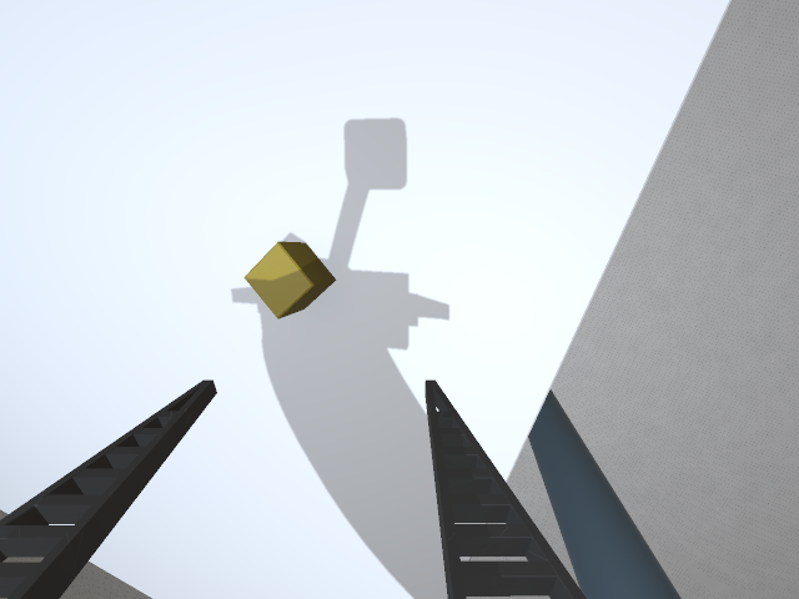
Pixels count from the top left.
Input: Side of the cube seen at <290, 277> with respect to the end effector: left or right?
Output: Left
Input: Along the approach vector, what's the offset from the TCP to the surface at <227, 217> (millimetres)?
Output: About 180mm
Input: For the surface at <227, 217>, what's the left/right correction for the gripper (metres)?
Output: 0.12m to the left
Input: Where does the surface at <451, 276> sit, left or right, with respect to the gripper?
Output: Right
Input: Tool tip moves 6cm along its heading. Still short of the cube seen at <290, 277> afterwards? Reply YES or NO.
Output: YES
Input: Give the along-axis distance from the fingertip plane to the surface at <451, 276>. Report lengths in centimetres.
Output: About 12cm
